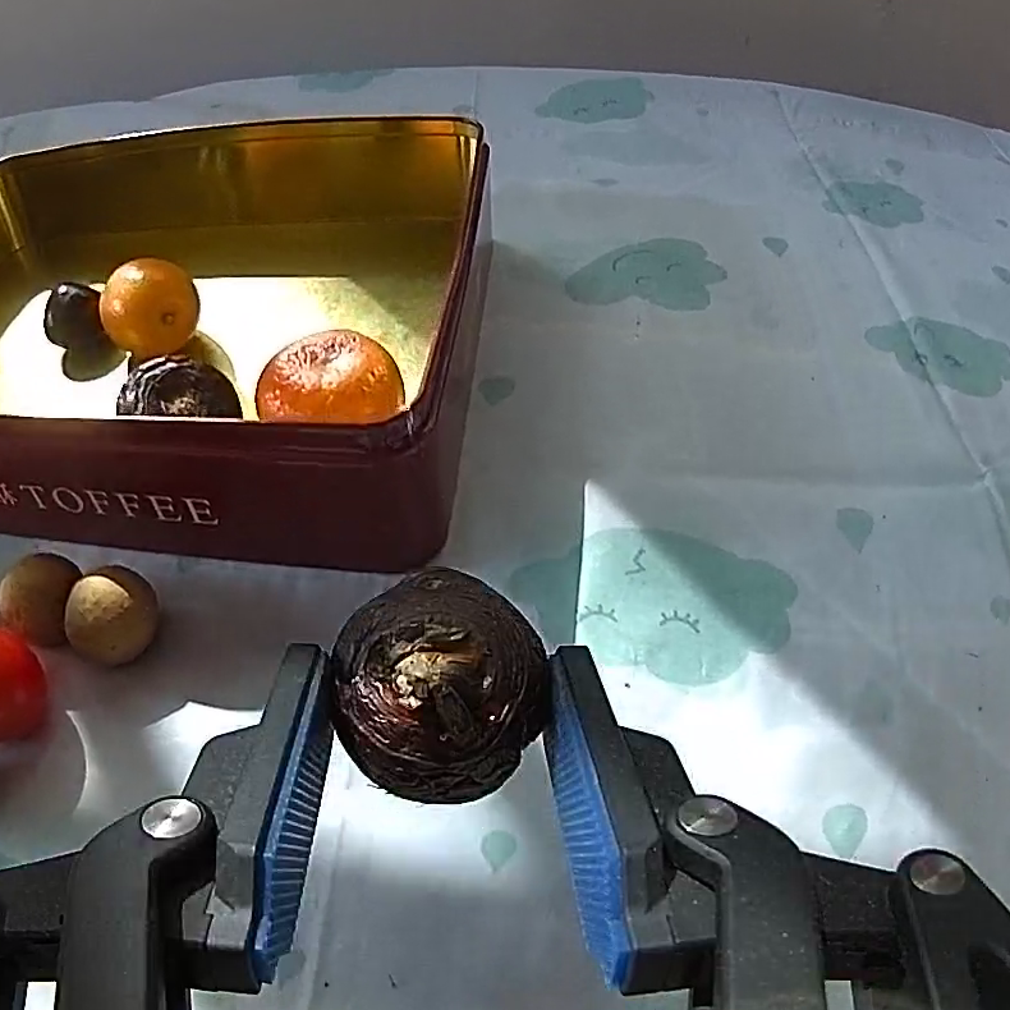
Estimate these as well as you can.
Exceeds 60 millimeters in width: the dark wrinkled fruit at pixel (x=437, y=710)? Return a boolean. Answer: False
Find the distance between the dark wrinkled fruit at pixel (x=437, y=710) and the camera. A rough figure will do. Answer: About 106 millimeters.
